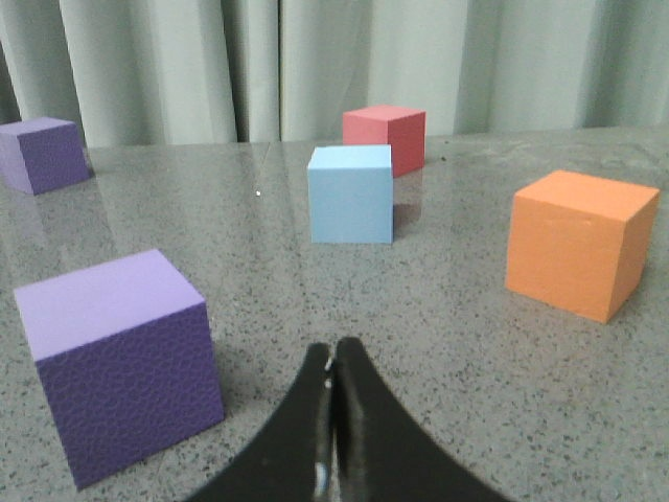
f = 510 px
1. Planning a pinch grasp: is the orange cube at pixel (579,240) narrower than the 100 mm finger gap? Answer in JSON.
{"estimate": true}
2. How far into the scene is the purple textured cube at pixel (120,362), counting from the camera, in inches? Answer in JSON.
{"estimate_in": 7.5}
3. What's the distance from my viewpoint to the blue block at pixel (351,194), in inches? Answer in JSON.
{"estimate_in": 14.7}
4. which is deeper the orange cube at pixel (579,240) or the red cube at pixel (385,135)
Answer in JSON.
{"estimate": "red cube"}
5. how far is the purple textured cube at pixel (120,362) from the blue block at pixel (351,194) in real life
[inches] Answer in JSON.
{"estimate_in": 8.7}
